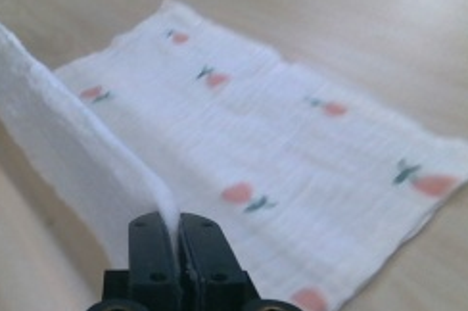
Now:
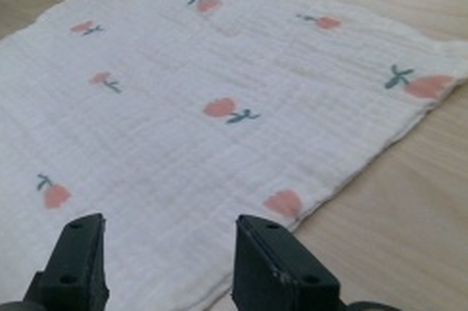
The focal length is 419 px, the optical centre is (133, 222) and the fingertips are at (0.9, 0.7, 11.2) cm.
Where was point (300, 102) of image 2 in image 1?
[314, 193]
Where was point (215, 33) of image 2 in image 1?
[226, 111]
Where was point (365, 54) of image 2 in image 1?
[373, 146]
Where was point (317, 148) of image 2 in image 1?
[335, 244]
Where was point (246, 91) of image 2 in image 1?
[261, 177]
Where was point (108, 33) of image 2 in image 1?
[118, 102]
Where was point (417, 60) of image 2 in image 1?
[422, 156]
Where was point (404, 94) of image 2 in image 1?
[412, 191]
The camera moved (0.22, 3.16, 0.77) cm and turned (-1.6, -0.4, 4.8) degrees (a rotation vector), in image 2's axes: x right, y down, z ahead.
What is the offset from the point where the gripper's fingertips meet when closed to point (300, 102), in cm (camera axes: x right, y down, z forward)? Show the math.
Same point in image 1: (314, 193)
Lens distortion: small
Corrected for the turn = (314, 193) rotated by (1.6, 0.4, -4.8) degrees = (314, 166)
Disparity in y = 166 − 102 = 64 px
Pixels from centre = 166 − 222 = -56 px
Depth = (focal length × move down − pixels from centre × move ahead) / disparity = (419 × 3.16 − (-56) × 0.77) / 64 = (1324.04 − (-43.12)) / 64 = 1367.16 / 64 = 21.4 cm
Right of the camera = (x − centre x) × depth / focal length = (300 − 133) × 21.4 / 419 = 8.5 cm
Down from the camera = (y − centre y) × depth / focal length = (102 − 222) × 21.4 / 419 = -6.1 cm
Offset = (right, down, depth) − fingertips = (8.5, -6.1, 21.4) − (0.9, 0.7, 11.2) = (7.6, -6.8, 10.2) cm
Is that point where the fingertips would close? no
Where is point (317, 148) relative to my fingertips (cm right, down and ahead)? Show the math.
Same point in image 1: (335, 244)
Lens distortion: small
Corrected for the turn = (335, 244) rotated by (1.6, 0.4, -4.8) degrees = (339, 215)
Disparity in y = 215 − 148 = 67 px
Pixels from centre = 215 − 222 = -7 px
Depth = (focal length × move down − pixels from centre × move ahead) / disparity = (419 × 3.16 − (-7) × 0.77) / 67 = (1324.04 − (-5.39)) / 67 = 1329.43 / 67 = 19.8 cm
Right of the camera = (x − centre x) × depth / focal length = (317 − 133) × 19.8 / 419 = 8.7 cm
Down from the camera = (y − centre y) × depth / focal length = (148 − 222) × 19.8 / 419 = -3.5 cm
Offset = (right, down, depth) − fingertips = (8.7, -3.5, 19.8) − (0.9, 0.7, 11.2) = (7.8, -4.2, 8.6) cm
Is that point where the fingertips would close? no
